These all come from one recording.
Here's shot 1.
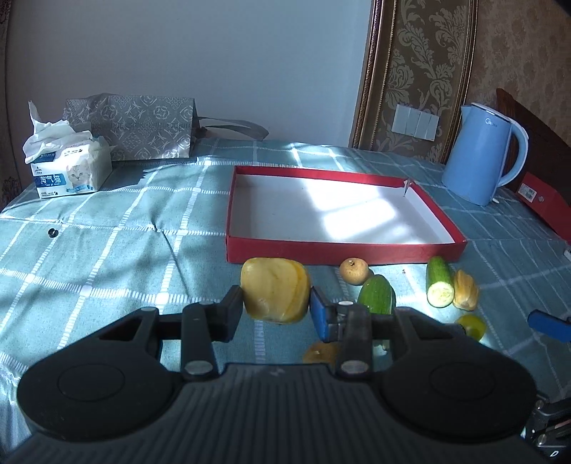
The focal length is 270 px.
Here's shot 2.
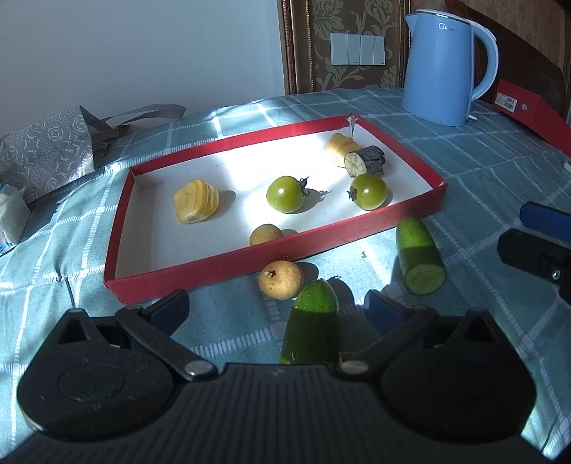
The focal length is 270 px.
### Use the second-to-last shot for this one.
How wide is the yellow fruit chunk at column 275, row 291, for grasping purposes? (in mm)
36

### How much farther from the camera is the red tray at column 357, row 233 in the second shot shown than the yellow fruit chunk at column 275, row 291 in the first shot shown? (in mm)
79

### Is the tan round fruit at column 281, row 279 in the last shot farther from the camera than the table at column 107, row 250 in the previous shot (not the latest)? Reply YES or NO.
NO

